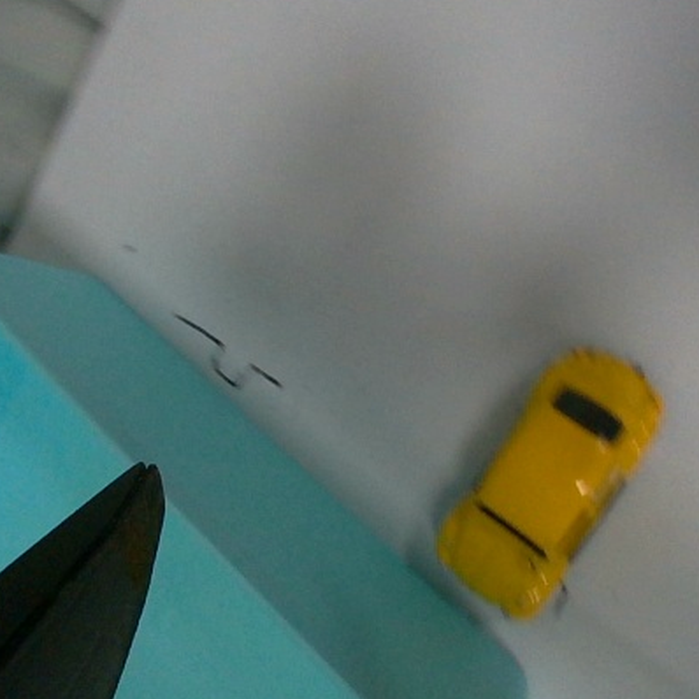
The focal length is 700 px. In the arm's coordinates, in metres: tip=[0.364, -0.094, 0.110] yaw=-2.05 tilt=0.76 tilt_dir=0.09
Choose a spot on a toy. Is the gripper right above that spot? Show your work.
Toy: at (555, 478)
Spot straight below the gripper: (590, 426)
Offset right in the picture ~ -0.011 m
Offset up in the picture ~ -0.018 m
Picture right, in the arm's axes = (cos(yaw), sin(yaw)) = (cos(-2.05), sin(-2.05)) = (-0.461, -0.887)
Picture up, in the arm's axes = (-sin(yaw), cos(yaw)) = (0.887, -0.461)
Move = offset right * picture right + offset up * picture up = -0.011 * (-0.461, -0.887) + (-0.018) * (0.887, -0.461) = (-0.011, 0.018) m
Goal = tip + move = (0.364, -0.094) + (-0.011, 0.018) = (0.353, -0.076) m
Length of the move = sqrt((-0.011)**2 + 0.018**2) = 0.021 m
Lined up (within 0.02 m)? 0.021 >= 0.02, so no
